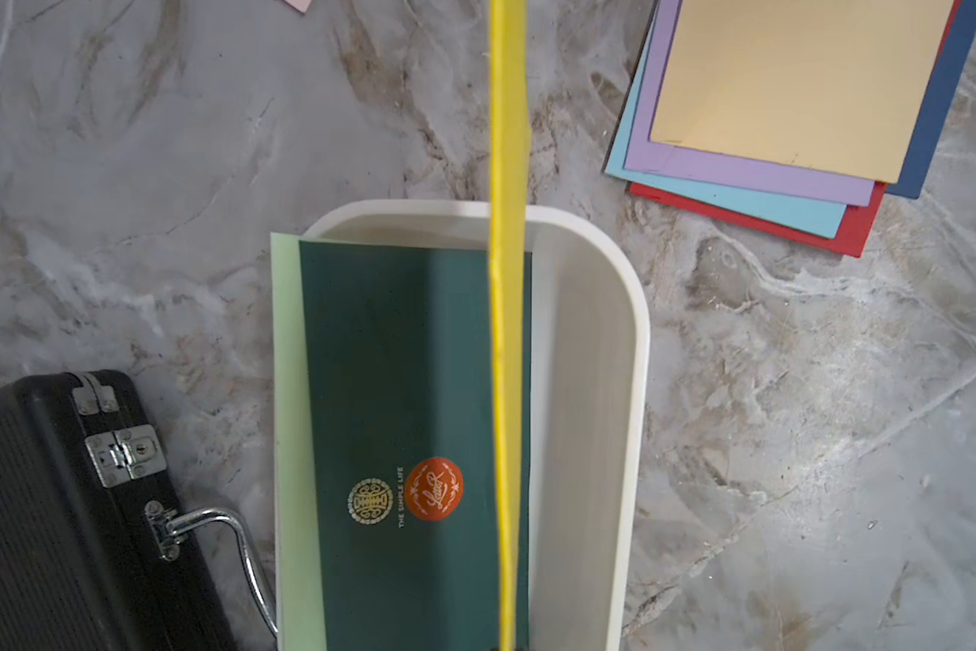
Q1. If the black ribbed briefcase near (13, 567) must leave the photo by the nearest side, which way does it travel, left or right?
A1. left

Q2. If you cropped rows off the bottom of the photo one at a time, which of the brown round seal sticker near (437, 478) or the yellow envelope near (810, 26) would disappear first?
A2. the brown round seal sticker

Q3. Discarding the one that sits higher in the picture, which of the yellow envelope near (810, 26) or the brown round seal sticker near (437, 478) is kept?
A3. the brown round seal sticker

Q4. Sweeping your eyes left to right across the picture, which one do you see second, the yellow envelope near (810, 26) or the black ribbed briefcase near (13, 567)?
A4. the yellow envelope

Q5. Would a hand coming straight in from the left edge of the frame pass the brown round seal sticker near (437, 478)'s horizontal position before reaching the yellow envelope near (810, 26)'s?
A5. yes

